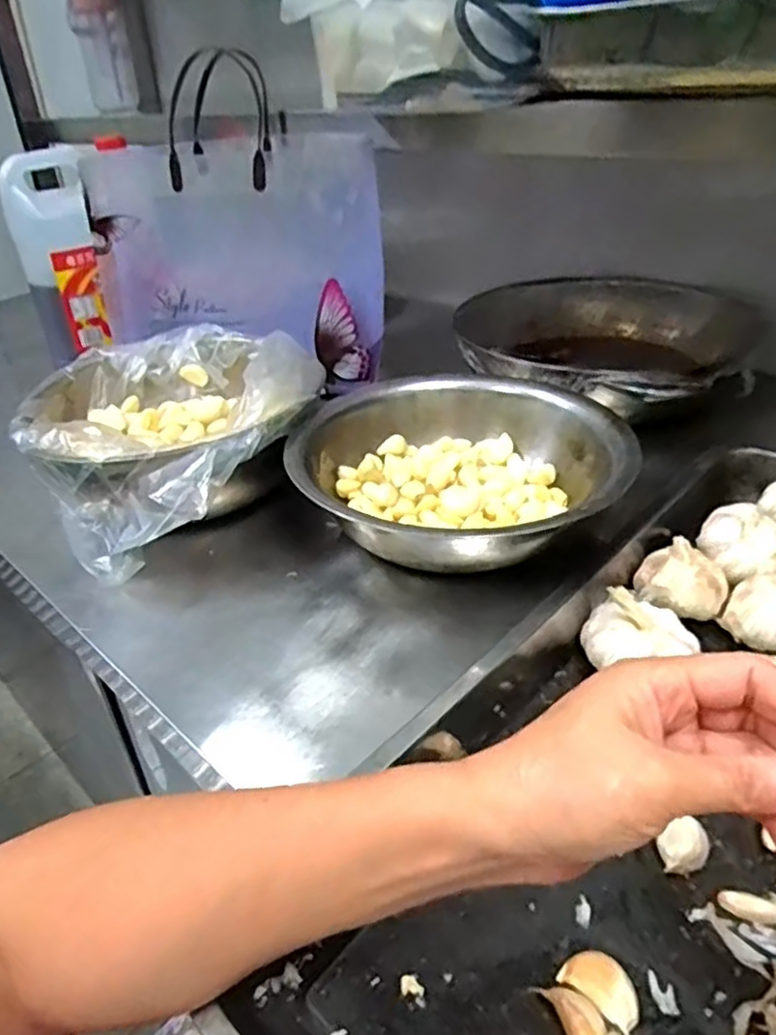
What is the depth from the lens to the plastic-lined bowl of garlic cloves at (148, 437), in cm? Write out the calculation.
Edges: (70, 548), (311, 355)
True span parallel to the image plane ~ 31.2 cm
Span in pixels = sqrt((311 - 70)**2 + (548 - 355)**2) = 309 px
Focal length ~ 690 px
Depth = focal length * true span / span in pixels = 690 * 31.2 / 309 = 69.7 cm
